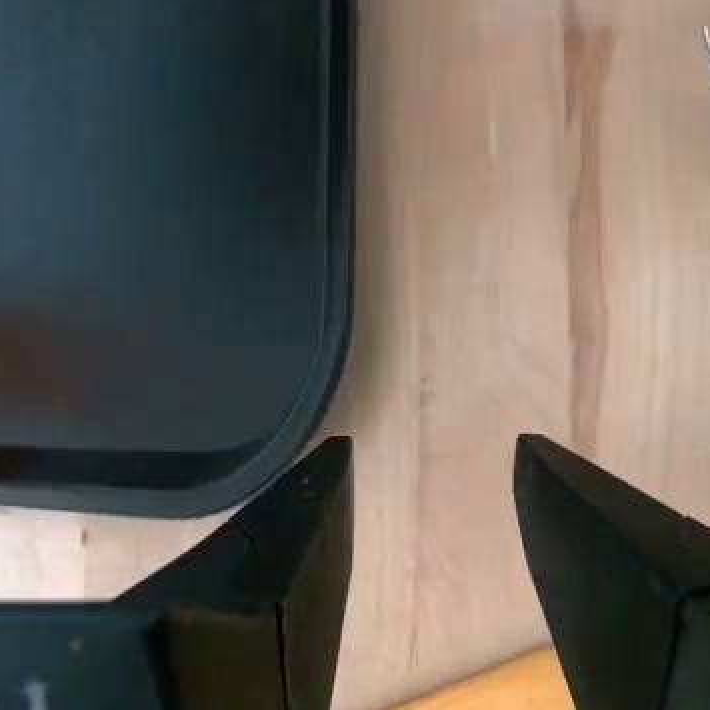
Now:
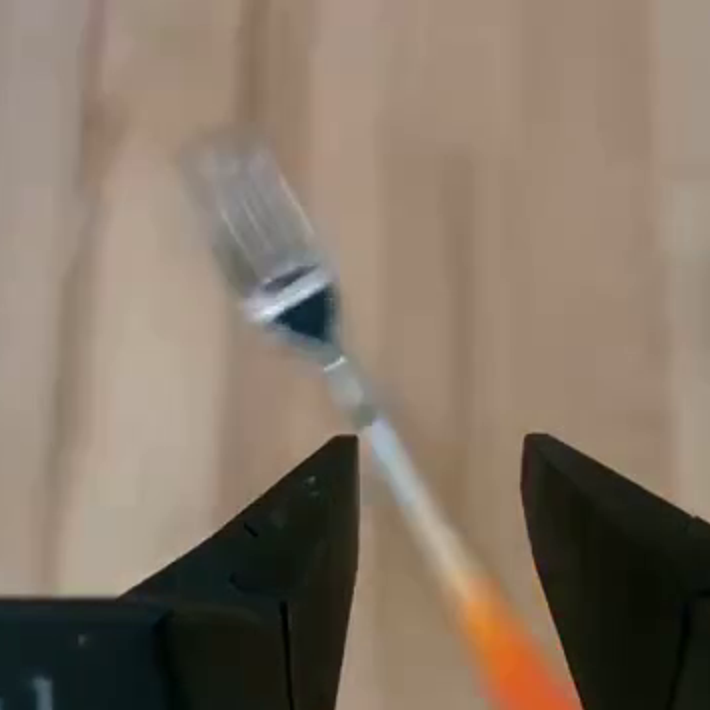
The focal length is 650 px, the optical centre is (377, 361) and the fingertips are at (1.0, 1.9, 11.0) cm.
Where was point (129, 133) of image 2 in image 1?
[615, 40]
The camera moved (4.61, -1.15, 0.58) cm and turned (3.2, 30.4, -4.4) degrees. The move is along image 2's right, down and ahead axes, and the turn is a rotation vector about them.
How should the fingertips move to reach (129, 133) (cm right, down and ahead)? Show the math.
Same point in image 1: (615, 40)
Lens distortion: small
Without the rotation = (615, 40) rotated by (-3.2, -30.4, 4.4) degrees = (279, 105)
Shift in x = 279 - 129 = 150 px
Pixels from centre = 279 - 377 = -98 px
Depth = (focal length * move right - pixels from centre * move ahead) / shift = (650 * 4.61 - (-98) * 0.58) / 150 = (2996.5 - (-56.84)) / 150 = 3053.34 / 150 = 20.4 cm
Right of the camera = (x - centre x) * depth / focal length = (129 - 377) * 20.4 / 650 = -7.8 cm
Down from the camera = (y - centre y) * depth / focal length = (133 - 361) * 20.4 / 650 = -7.2 cm
From the fingertips = (right, down, depth) - fingertips = (-7.8, -7.2, 20.4) - (1.0, 1.9, 11.0) = (-8.8, -9.1, 9.4) cm
Would closing now pinch that exact spot? no
